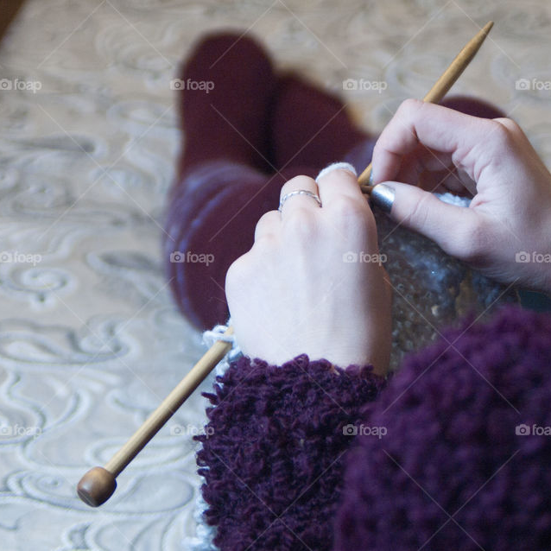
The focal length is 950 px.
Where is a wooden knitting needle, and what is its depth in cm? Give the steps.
Pixel: (188, 384)
Opposite edges: (85, 502), (489, 22)
Size in pixels = sqrt((489 - 85)^2 + (502 - 22)^2) = 627 px
Physical size: about 31.0 cm
Depth = focal length * physical size / size in pixels = 950 * 31.0 / 627 = 47.0 cm
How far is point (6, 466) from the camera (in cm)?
57.1
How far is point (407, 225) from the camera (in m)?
0.522
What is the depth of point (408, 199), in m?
0.513
